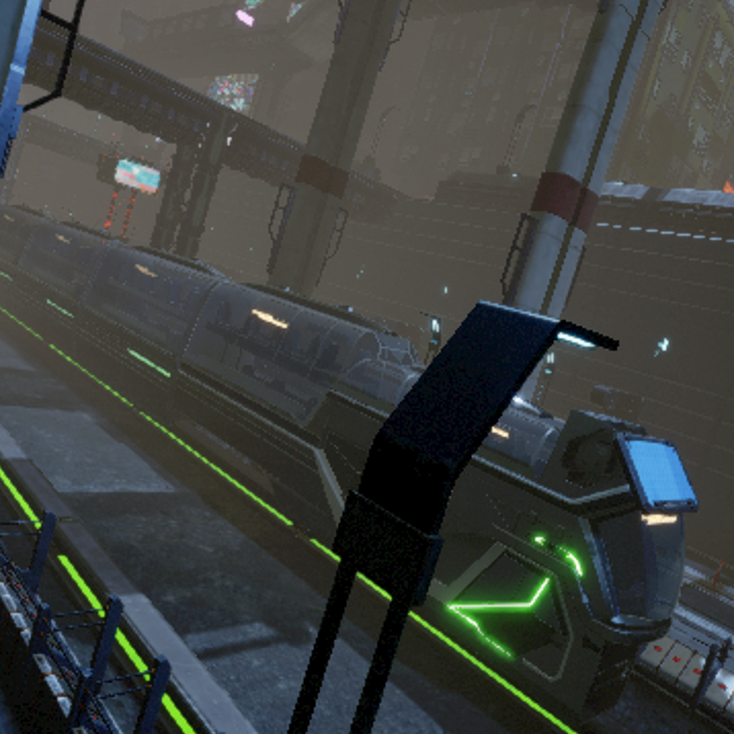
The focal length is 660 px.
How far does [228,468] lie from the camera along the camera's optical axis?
20.1m

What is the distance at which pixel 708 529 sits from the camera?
26.6 meters

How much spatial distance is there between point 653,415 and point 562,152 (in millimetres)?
14554

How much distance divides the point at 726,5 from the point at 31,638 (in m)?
56.5

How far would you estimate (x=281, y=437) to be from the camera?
16.6 meters

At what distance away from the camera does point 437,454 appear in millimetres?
2236

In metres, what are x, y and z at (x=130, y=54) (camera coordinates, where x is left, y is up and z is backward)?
(26.02, 34.24, -68.54)

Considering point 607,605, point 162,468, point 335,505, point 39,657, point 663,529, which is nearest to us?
point 39,657

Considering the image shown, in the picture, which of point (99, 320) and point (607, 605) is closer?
point (607, 605)

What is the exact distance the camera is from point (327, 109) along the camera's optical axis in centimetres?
2442

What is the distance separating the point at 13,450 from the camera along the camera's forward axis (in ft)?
50.3

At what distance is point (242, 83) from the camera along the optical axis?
7061 cm

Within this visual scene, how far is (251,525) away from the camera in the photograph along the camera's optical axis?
689 inches

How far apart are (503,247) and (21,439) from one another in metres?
24.6

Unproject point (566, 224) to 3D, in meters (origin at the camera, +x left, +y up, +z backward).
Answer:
(-5.38, 3.93, -18.23)

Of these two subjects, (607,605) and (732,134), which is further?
(732,134)

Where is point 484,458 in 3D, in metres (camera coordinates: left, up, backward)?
(-2.19, -1.71, -12.78)

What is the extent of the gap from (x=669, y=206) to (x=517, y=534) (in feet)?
73.5

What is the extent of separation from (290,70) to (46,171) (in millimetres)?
37353

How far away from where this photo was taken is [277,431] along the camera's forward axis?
16.7 m

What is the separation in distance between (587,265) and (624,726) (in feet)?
73.0

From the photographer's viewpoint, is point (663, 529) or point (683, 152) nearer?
point (663, 529)

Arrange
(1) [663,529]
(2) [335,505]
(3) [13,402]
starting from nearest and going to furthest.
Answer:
(2) [335,505] < (3) [13,402] < (1) [663,529]
